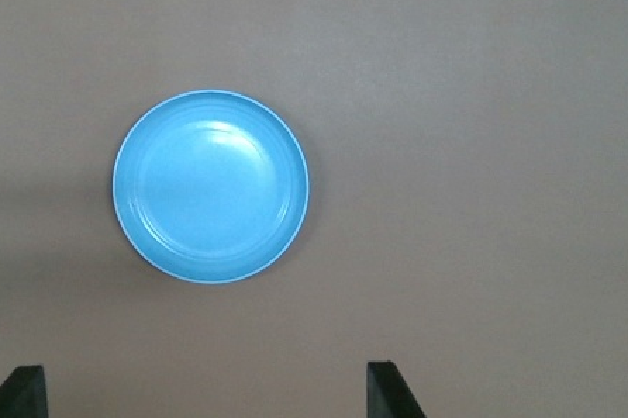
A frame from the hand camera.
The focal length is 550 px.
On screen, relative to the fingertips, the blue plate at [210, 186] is higher.
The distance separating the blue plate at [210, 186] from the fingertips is 15.9 in.
